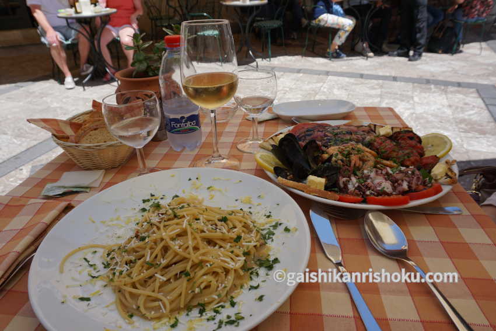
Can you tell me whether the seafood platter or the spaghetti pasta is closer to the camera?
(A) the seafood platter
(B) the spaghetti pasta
B
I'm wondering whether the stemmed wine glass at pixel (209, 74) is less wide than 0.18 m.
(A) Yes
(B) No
A
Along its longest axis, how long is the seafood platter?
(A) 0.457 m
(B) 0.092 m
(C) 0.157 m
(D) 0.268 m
D
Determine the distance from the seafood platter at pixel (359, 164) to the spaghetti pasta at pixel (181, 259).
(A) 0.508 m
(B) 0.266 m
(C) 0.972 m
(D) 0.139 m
B
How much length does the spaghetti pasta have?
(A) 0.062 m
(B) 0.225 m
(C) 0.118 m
B
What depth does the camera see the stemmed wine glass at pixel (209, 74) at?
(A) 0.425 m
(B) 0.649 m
B
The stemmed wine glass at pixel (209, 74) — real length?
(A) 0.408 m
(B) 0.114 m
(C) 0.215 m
C
